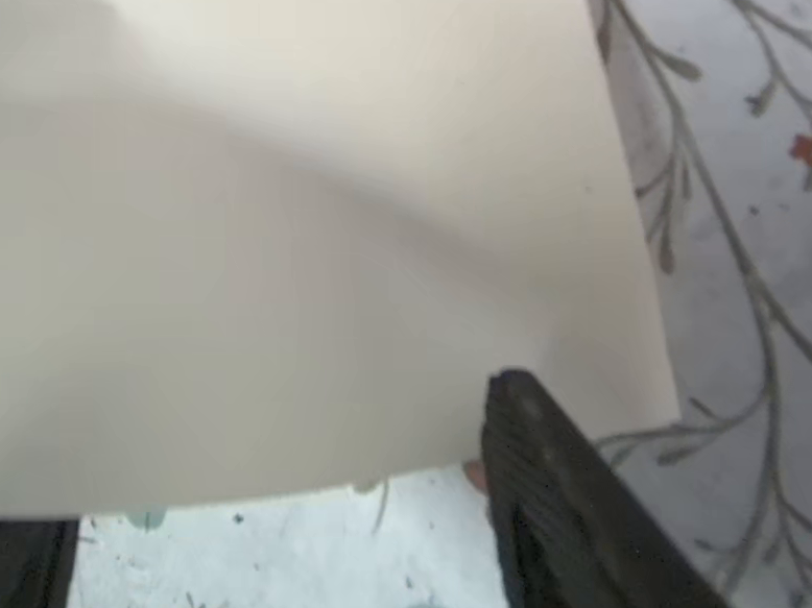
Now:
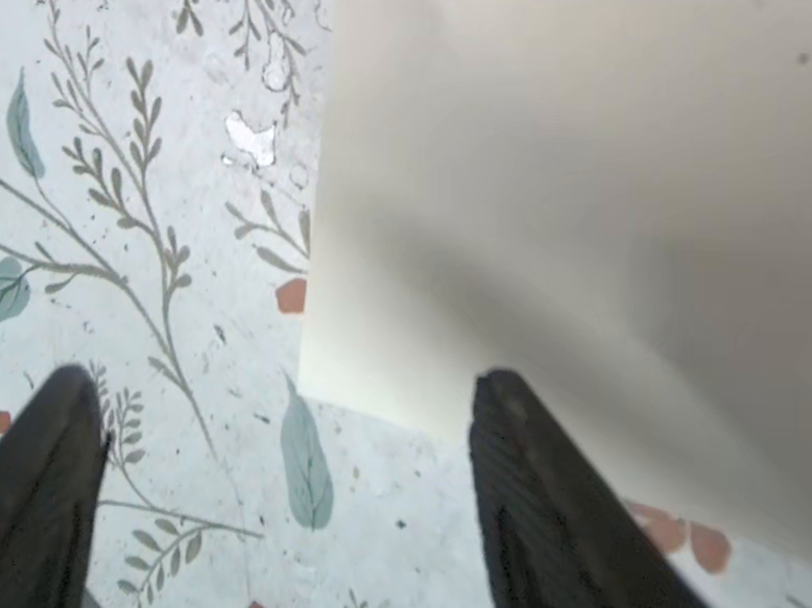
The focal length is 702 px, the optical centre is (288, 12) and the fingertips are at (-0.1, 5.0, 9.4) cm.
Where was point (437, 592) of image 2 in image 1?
[278, 589]
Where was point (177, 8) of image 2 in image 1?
out of view
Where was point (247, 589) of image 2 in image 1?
[81, 600]
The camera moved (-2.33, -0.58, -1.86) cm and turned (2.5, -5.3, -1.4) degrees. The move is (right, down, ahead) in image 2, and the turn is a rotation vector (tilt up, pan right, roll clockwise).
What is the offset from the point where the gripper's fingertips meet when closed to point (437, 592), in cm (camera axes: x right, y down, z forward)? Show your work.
Match in image 1: (278, 589)
Lens distortion: small
Corrected for the turn = (278, 589) rotated by (-2.5, 5.3, 1.4) degrees = (329, 644)
Parallax in x = 329 - 437 = -108 px
Pixels from centre = 329 - 288 = 41 px
Depth = (focal length × move right - pixels from centre × move ahead) / parallax = (702 × (-2.33) - 41 × (-1.86)) / (-108) = (-1635.66 - (-76.26)) / (-108) = -1559.4 / (-108) = 14.4 cm
Right of the camera ≈ 3.1 cm
Down from the camera ≈ 11.2 cm
Offset = (right, down, depth) - fingertips = (3.1, 11.2, 14.4) - (-0.1, 5.0, 9.4) = (3.2, 6.2, 5.0) cm
Would closing now pinch that exact spot? no
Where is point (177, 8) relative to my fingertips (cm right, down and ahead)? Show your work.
Match in image 1: out of view, so can't triangulate
Depth by eye ≈ 17.4 cm
Right of the camera = (x - centre x) × depth / focal length = (177 - 288) × 17.4 / 702 = -2.8 cm
Down from the camera = (y - centre y) × depth / focal length = (8 - 12) × 17.4 / 702 = -0.1 cm
Offset = (right, down, depth) - fingertips = (-2.8, -0.1, 17.4) - (-0.1, 5.0, 9.4) = (-2.7, -5.1, 8.0) cm
Would closing now pinch that exact spot? no
